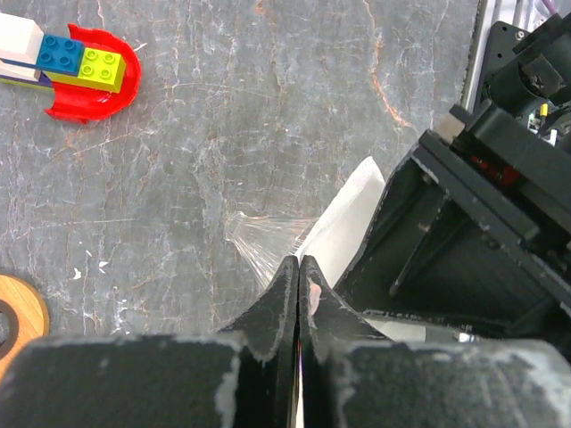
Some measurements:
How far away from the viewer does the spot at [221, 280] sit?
40.1 cm
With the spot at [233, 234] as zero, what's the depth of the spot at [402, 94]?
6.5 cm
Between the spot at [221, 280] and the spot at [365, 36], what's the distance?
33.3 cm
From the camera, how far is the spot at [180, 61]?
43.1 cm
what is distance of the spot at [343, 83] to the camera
45.0 cm
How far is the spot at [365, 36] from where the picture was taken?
46.3 cm
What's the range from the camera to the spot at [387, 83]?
45.7 cm
